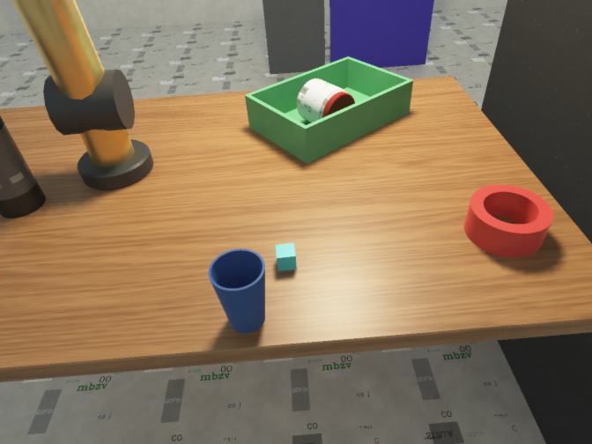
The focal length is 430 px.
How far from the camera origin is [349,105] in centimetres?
87.5

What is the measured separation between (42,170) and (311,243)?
22.96 inches

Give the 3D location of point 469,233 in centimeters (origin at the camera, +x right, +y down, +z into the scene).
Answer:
(26.3, 1.7, 63.9)

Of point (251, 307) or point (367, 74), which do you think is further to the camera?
point (367, 74)

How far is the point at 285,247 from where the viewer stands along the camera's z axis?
0.615 m

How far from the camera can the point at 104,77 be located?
0.709 meters

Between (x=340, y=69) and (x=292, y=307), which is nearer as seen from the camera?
(x=292, y=307)

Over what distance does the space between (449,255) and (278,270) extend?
0.822 feet

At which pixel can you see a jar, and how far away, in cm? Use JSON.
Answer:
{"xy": [321, 99], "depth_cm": 85.4}

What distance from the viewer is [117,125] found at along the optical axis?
29.00 inches

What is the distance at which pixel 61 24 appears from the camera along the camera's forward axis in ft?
2.026

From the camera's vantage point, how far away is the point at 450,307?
1.811ft

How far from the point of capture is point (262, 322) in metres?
0.549

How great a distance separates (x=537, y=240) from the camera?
59.6 centimetres

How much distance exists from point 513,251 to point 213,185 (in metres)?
0.509

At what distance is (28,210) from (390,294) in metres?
0.630

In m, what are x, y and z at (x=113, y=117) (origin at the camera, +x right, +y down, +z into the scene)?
(-0.304, -0.174, 0.720)

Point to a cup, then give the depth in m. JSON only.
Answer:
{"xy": [243, 299], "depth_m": 0.488}

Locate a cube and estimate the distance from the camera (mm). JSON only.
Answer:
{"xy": [285, 256], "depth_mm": 602}
